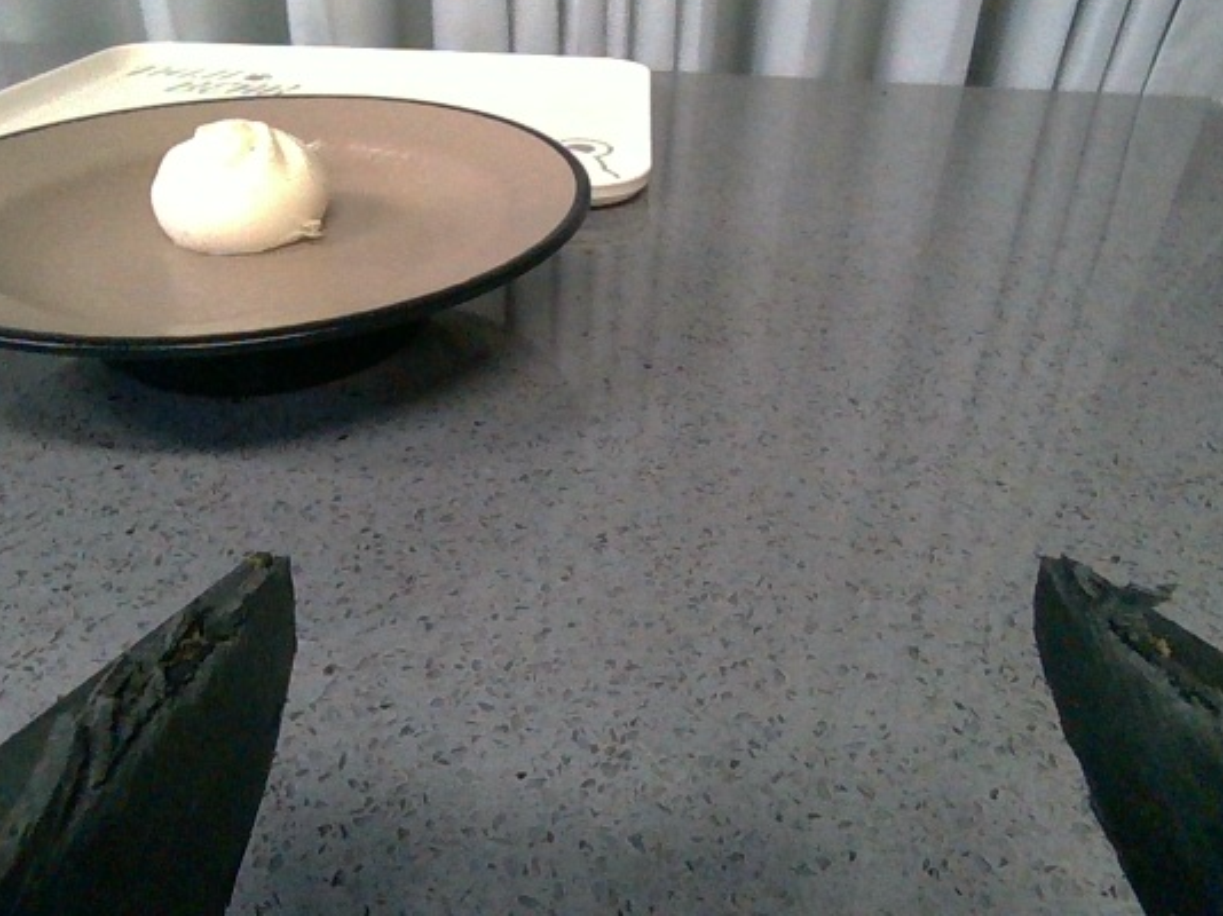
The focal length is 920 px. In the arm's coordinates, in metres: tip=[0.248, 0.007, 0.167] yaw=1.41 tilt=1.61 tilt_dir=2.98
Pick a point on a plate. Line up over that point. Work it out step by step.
Plate: pixel (24, 239)
Spot straight below the gripper: below the image
Offset right in the image ≈ -0.183 m
Offset up in the image ≈ 0.197 m
Image right, in the arm's axes = (cos(yaw), sin(yaw)) = (cos(1.41), sin(1.41)) = (0.160, 0.987)
Image up, in the arm's axes = (-sin(yaw), cos(yaw)) = (-0.987, 0.160)
Move = offset right × image right + offset up × image up = -0.183 × (0.160, 0.987) + 0.197 × (-0.987, 0.160) = (-0.224, -0.149) m
Goal = tip + move = (0.248, 0.007) + (-0.224, -0.149) = (0.024, -0.142) m
Distance to move = √((-0.224)² + (-0.149)²) = 0.269 m
Lined up to begin with (within 0.02 m)? 0.269 ≥ 0.02, so no
